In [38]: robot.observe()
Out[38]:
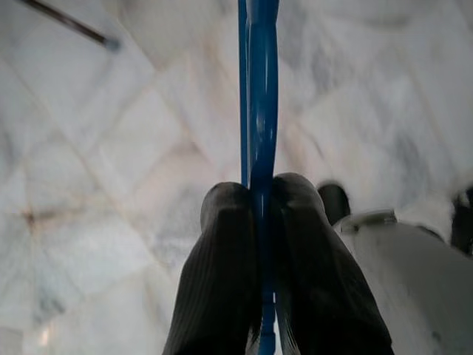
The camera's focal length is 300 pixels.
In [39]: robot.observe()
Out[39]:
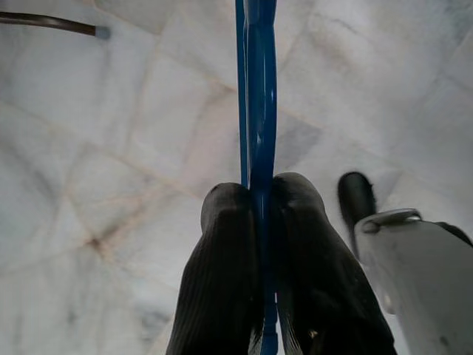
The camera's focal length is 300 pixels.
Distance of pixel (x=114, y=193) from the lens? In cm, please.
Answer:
71.1 centimeters
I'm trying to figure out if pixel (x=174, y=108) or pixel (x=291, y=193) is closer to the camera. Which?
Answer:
Pixel (x=291, y=193)
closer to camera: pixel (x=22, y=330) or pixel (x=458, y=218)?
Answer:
Pixel (x=458, y=218)
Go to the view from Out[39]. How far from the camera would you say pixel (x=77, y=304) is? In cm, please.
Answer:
77.5 centimeters
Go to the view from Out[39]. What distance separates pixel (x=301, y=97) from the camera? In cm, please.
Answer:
60.6 centimeters
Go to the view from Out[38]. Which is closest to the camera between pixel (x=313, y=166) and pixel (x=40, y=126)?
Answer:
Pixel (x=313, y=166)
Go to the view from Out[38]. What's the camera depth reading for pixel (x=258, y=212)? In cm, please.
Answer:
8.5 centimeters
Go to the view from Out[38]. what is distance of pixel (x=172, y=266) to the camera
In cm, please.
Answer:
69.5 centimeters
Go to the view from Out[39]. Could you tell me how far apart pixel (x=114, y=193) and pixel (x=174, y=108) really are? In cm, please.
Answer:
25.4 centimeters
